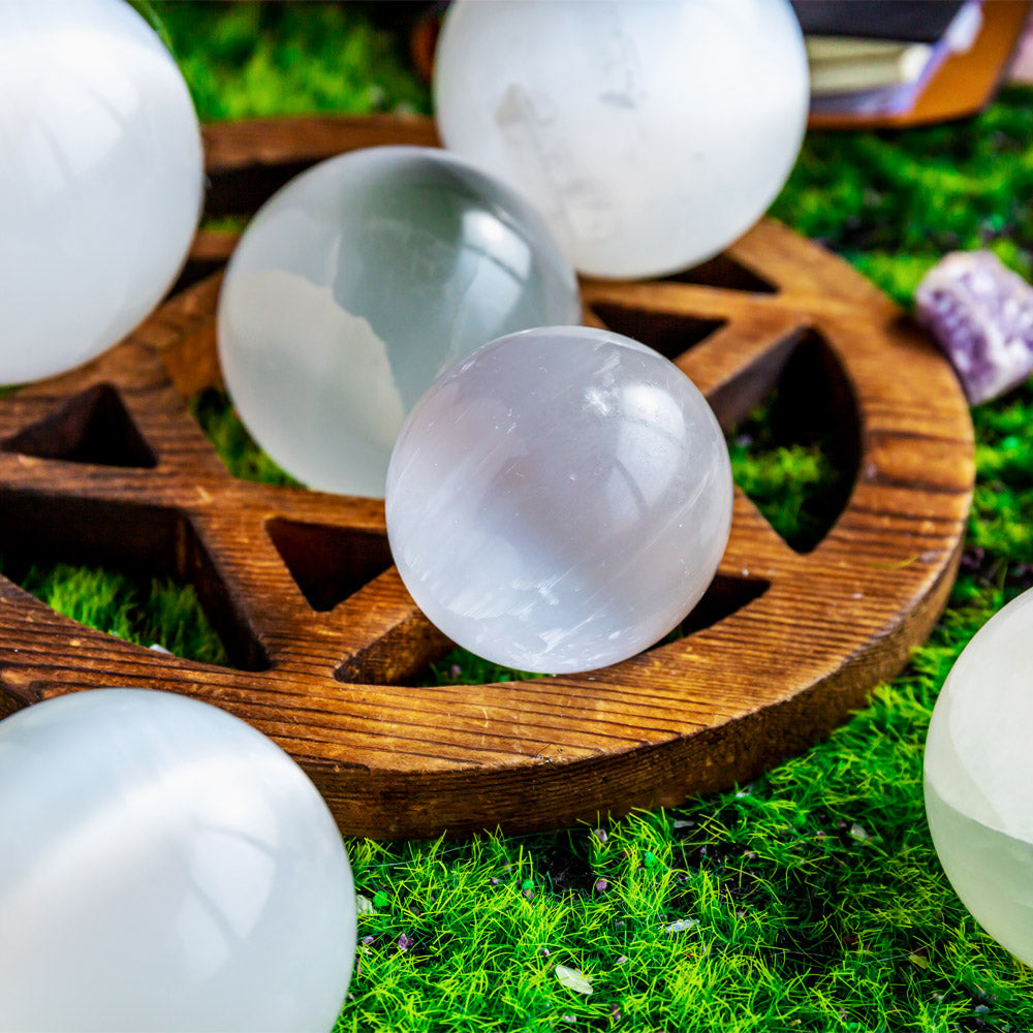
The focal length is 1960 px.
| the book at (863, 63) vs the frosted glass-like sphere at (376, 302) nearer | frosted glass-like sphere |
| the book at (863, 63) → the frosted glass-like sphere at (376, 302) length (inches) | 7.7 |
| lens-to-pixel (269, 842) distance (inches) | 10.5 |
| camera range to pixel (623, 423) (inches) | 11.8 |
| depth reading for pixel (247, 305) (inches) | 13.4 |
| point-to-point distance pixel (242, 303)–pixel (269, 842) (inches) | 4.4 |
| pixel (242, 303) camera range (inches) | 13.4 |
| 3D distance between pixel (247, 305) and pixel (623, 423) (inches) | 3.1 |
